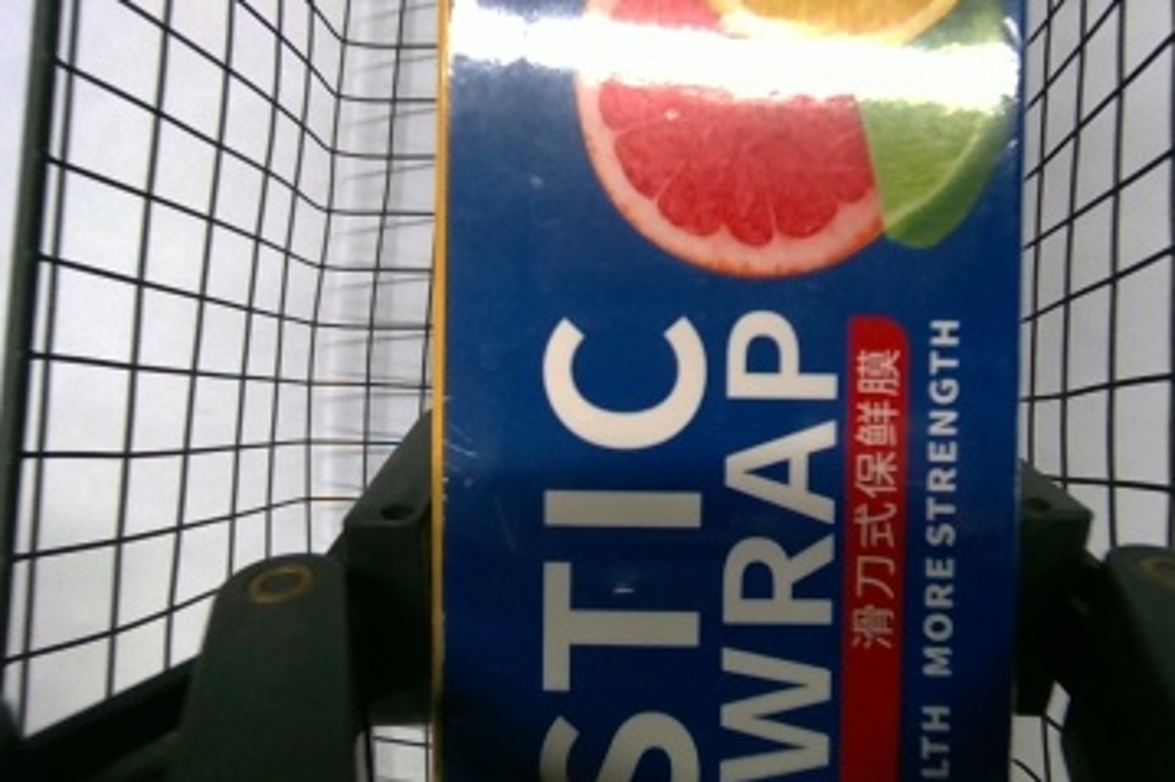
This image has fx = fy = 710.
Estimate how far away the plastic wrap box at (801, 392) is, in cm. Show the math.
Physical span ≈ 4.5 cm
Edge pixels: (436, 392), (1016, 392)
Span in the image = 1016 − 436 = 580 px
Distance = focal length × physical span ÷ span in the image = 710 × 4.5 ÷ 580 = 5.5 cm
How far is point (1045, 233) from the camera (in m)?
0.134
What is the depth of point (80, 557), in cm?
18.6
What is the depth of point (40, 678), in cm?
18.7
